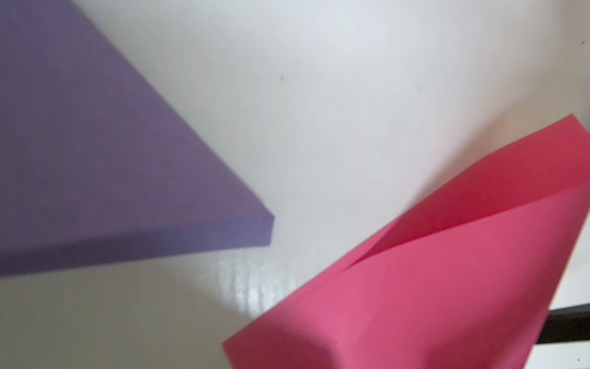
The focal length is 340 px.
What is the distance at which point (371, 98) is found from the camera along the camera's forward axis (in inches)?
3.39

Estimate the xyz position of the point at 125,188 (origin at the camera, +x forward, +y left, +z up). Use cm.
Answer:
(6.3, 2.9, -0.1)

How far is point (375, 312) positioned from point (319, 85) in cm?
6.2

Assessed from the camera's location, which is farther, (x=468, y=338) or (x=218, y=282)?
(x=468, y=338)

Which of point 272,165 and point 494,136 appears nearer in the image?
point 272,165

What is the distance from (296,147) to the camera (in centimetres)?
7.8

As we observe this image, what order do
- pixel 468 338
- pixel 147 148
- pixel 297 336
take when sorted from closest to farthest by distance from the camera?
pixel 147 148
pixel 297 336
pixel 468 338

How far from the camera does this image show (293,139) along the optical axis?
0.254 feet

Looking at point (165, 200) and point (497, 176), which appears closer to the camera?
point (165, 200)

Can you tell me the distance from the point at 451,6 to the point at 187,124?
0.08 metres

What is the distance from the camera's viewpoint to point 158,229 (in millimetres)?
66

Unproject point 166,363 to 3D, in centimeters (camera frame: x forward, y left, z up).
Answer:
(7.1, 2.6, -3.5)

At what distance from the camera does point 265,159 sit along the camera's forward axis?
75 mm

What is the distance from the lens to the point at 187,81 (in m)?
0.07

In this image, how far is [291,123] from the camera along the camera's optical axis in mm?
76

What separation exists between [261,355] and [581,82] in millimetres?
190

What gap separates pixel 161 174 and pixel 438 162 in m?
0.08

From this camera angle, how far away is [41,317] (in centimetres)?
6.0

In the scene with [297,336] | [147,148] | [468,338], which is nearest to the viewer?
[147,148]

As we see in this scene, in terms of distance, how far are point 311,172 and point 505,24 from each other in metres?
0.09

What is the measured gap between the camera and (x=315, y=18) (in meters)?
0.07

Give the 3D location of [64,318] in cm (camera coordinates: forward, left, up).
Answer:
(6.1, 3.9, -2.2)
